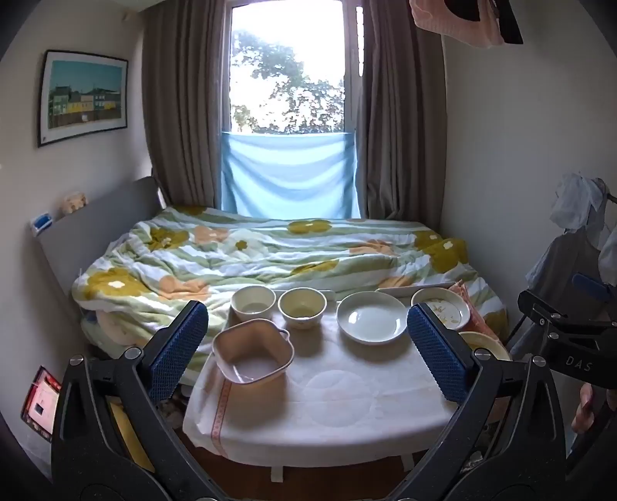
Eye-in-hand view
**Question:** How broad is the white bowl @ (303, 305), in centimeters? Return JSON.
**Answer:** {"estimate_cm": 12.9}

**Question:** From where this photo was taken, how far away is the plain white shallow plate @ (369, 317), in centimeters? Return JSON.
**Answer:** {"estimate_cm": 62.6}

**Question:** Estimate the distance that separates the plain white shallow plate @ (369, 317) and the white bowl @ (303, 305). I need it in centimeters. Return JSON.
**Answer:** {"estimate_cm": 19.1}

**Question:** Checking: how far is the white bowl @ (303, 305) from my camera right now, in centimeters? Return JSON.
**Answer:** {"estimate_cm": 64.9}

